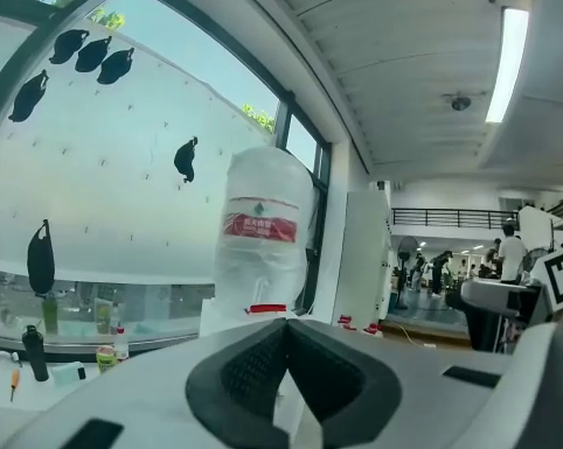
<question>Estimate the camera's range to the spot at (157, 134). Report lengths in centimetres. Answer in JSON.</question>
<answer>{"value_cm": 79.5}</answer>
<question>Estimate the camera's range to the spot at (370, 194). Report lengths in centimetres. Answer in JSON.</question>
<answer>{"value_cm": 185.5}</answer>
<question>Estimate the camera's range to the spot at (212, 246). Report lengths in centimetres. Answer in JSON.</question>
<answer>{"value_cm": 108.4}</answer>
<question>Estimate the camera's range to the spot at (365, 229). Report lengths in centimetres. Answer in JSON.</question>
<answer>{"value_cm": 181.8}</answer>
